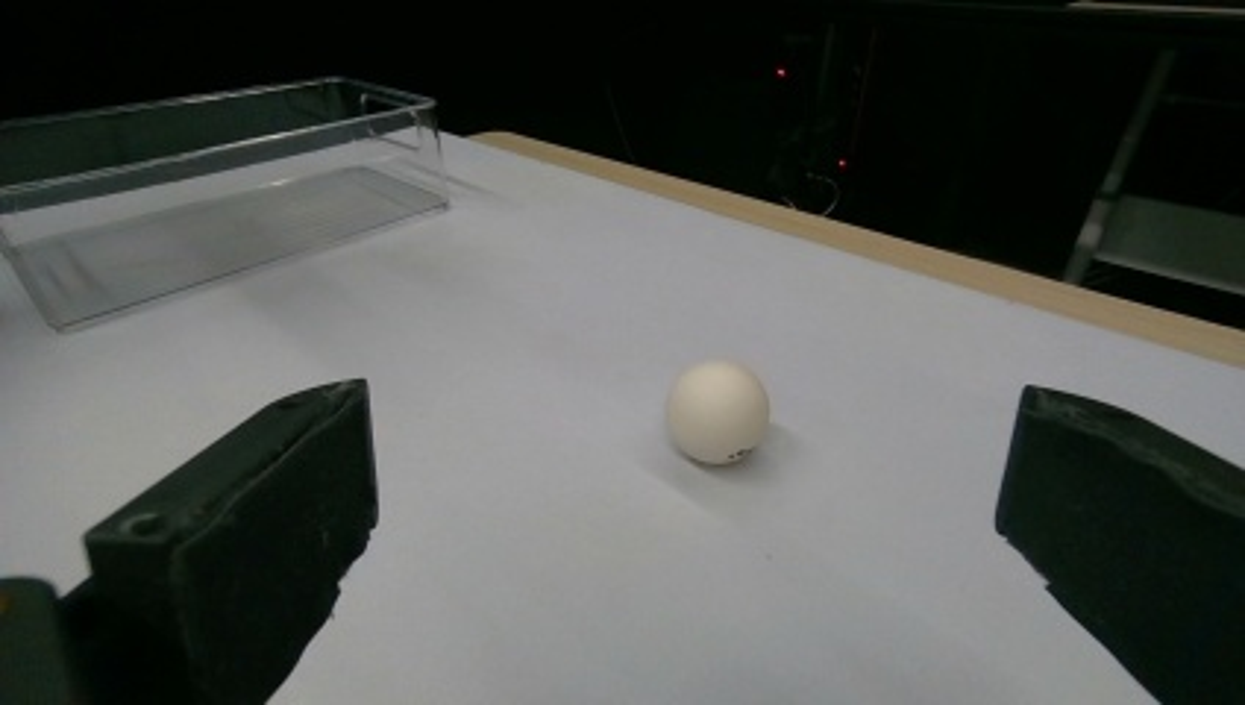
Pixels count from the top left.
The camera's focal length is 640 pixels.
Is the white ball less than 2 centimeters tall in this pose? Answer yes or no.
No.

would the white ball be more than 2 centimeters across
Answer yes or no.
Yes.

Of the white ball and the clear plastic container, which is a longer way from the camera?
The clear plastic container.

